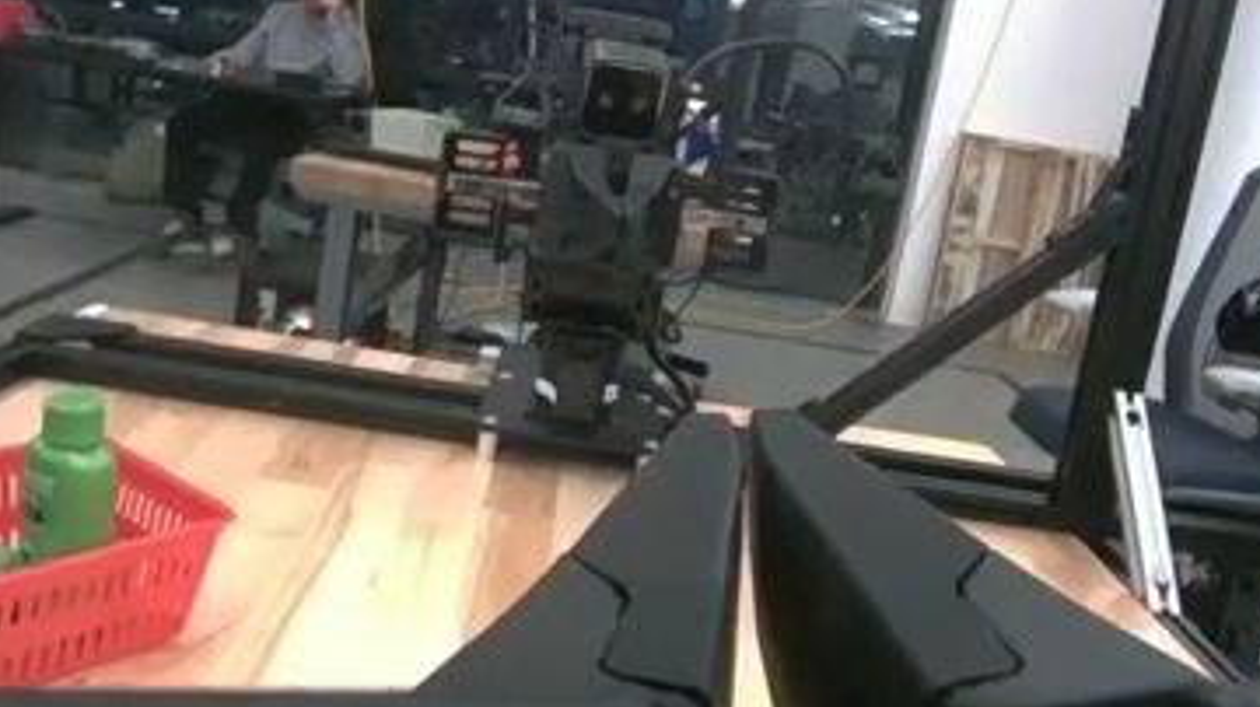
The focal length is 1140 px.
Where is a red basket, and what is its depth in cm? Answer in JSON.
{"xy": [61, 617], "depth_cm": 42.0}
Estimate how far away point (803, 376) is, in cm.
346.5
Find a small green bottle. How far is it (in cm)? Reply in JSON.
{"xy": [68, 456], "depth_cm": 44.7}
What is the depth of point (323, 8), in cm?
367.1
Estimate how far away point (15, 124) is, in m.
3.887
